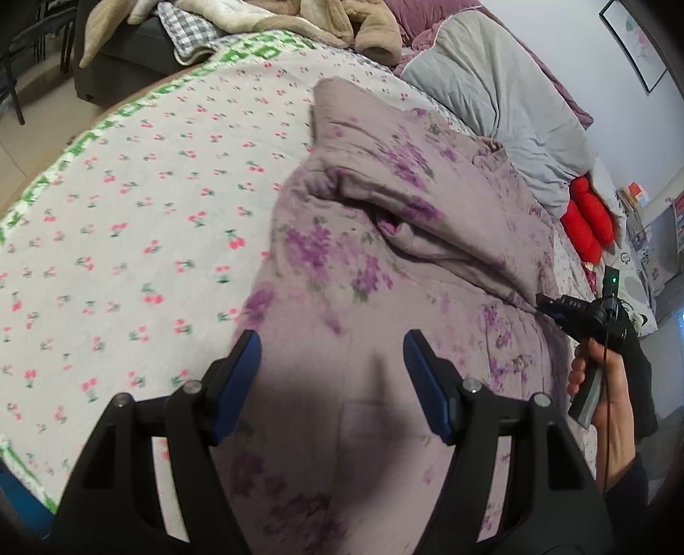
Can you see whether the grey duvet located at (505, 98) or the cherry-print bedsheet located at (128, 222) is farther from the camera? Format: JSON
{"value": "grey duvet"}
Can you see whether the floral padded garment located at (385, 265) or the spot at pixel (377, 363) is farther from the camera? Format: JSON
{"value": "floral padded garment located at (385, 265)"}
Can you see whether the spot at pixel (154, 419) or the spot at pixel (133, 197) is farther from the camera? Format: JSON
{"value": "spot at pixel (133, 197)"}
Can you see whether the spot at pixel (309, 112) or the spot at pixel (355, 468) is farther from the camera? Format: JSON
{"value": "spot at pixel (309, 112)"}
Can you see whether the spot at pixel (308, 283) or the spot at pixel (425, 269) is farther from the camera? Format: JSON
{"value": "spot at pixel (425, 269)"}
